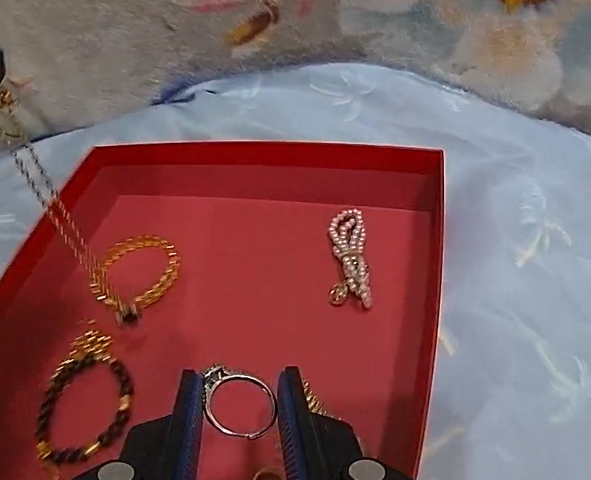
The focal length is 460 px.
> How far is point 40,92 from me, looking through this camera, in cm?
40.7 centimetres
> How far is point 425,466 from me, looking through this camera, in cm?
19.1 centimetres
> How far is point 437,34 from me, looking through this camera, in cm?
29.5 centimetres
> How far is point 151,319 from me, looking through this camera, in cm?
26.2 centimetres
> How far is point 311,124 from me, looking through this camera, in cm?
32.7 centimetres
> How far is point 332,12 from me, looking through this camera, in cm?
30.3 centimetres
